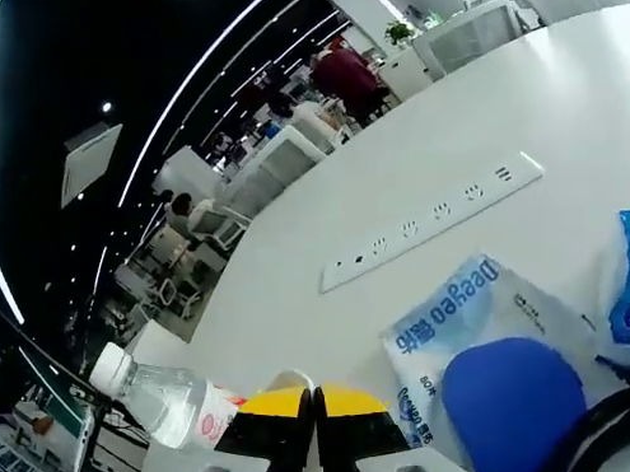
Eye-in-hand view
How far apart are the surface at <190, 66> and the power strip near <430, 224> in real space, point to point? My estimate is 519.2 centimeters.
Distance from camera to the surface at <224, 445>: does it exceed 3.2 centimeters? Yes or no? Yes.
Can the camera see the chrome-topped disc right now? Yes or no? No.
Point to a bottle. <163, 402>
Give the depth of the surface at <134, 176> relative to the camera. Roughly 456.4 centimeters from the viewpoint.
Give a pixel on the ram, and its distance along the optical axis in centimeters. I can't tell, because I don't see any ram.
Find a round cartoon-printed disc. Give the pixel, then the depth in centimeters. I can't spot any round cartoon-printed disc.
